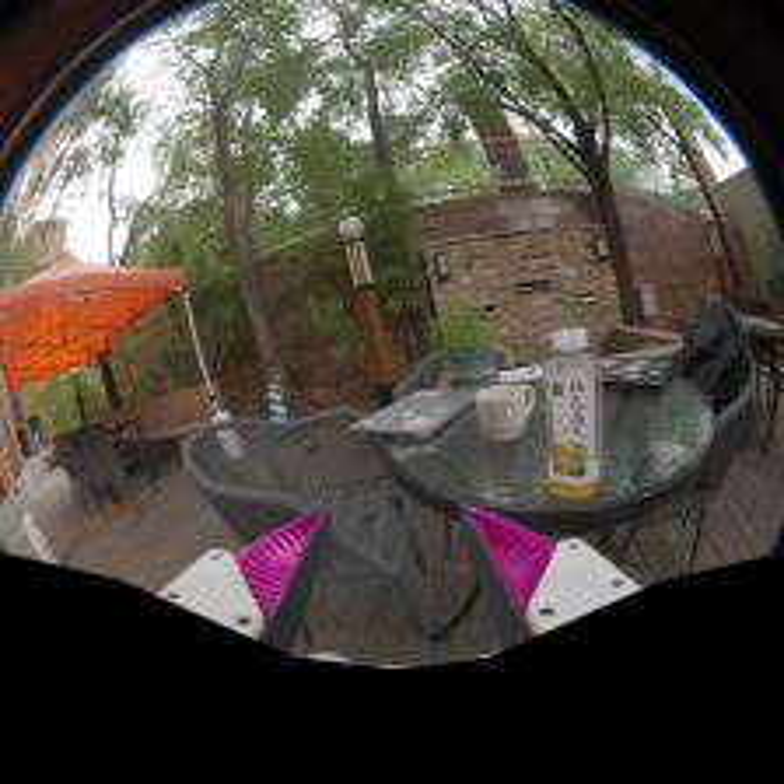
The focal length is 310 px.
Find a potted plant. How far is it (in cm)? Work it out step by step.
Position in the image: (460, 330)
Edges: (435, 344), (495, 344)
Size in the image = 495 - 435 = 60 px
Real size ≈ 17.7 cm
Depth = focal length * real size / size in the image = 310 * 17.7 / 60 = 91.5 cm
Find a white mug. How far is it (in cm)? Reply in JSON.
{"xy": [502, 411], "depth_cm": 48.3}
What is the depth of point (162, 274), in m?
2.300
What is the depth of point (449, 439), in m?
0.573
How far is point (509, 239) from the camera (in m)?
3.035
